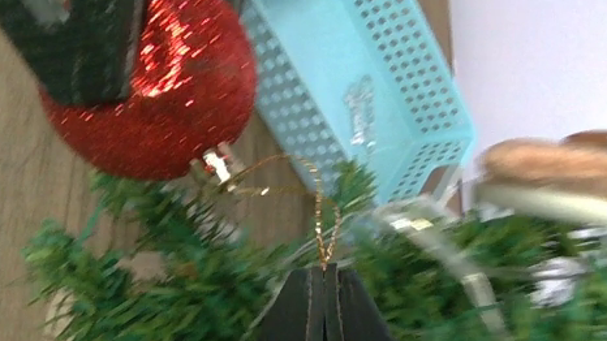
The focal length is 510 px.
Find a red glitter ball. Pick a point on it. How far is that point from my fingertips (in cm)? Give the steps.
Where the fingertips would meet: pixel (322, 296), depth ~ 9.5 cm
Red glitter ball: pixel (190, 100), depth ~ 10.5 cm
Forward = object depth - fingertip depth = 10.5 - 9.5 = 1.0 cm
Right of the fingertips ~ -2.7 cm
Down from the fingertips ~ -3.7 cm
Straight-line distance = sqrt(forward**2 + right**2 + down**2) = sqrt(1.0**2 + (-2.7)**2 + (-3.7)**2) = 4.7 cm
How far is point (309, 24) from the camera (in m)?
0.552
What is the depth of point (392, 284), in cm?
15.6
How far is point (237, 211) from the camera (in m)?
0.445
